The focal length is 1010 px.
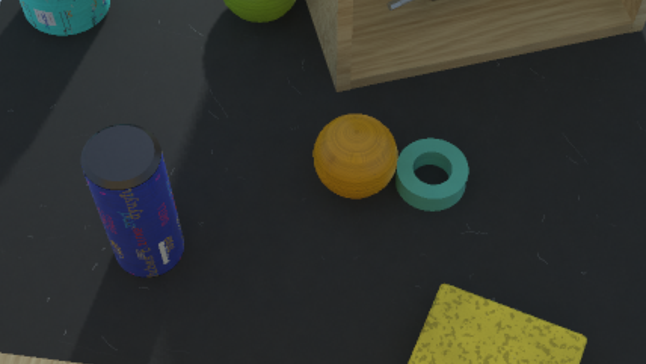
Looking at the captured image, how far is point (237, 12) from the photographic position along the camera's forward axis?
0.895 m

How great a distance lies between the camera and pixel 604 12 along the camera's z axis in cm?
91.3

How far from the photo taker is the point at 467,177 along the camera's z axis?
810 mm

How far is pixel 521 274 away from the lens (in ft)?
2.574

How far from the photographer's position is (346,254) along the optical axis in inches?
31.29

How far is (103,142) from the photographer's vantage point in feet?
2.260

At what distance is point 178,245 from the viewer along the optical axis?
0.774m

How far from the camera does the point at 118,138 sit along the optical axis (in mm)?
691

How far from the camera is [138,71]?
89.2cm
